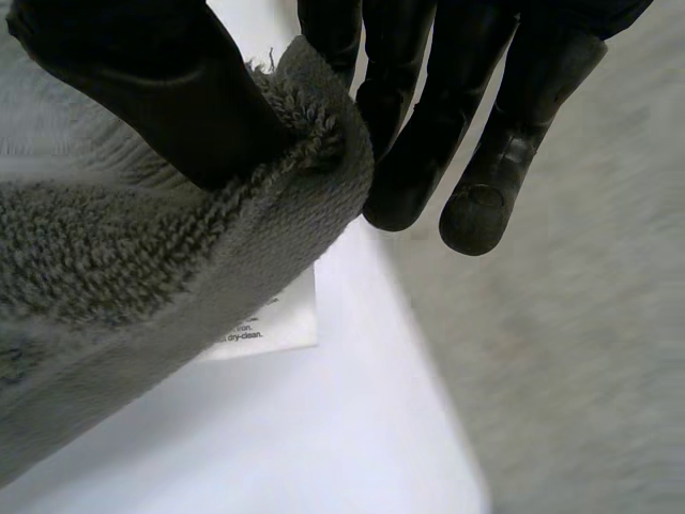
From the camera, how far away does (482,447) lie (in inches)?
26.15

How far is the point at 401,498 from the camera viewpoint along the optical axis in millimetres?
535

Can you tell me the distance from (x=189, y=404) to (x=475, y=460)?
0.496 metres

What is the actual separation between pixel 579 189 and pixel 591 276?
0.118m

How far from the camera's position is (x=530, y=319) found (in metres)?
0.606

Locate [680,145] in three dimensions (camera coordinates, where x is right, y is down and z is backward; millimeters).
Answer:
(404, -128, -494)

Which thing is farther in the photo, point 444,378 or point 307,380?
point 444,378

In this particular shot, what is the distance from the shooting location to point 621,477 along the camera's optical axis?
0.557m

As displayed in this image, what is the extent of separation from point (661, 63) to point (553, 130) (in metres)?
0.130

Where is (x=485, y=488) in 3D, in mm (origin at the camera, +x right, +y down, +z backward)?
(234, 376, -668)

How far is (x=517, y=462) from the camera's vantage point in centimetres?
63.4

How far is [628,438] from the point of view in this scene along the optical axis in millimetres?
548

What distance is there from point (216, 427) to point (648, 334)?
52.5 cm

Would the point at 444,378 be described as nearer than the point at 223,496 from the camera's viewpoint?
No

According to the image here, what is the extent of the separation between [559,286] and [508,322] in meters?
0.089

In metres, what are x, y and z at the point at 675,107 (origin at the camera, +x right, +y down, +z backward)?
(0.398, -0.172, -0.493)

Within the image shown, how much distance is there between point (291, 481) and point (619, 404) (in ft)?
1.431

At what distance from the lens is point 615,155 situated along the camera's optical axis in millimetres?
530

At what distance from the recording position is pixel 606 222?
1.779 feet

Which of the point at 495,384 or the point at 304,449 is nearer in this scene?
the point at 304,449

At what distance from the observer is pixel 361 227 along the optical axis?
72.2 cm
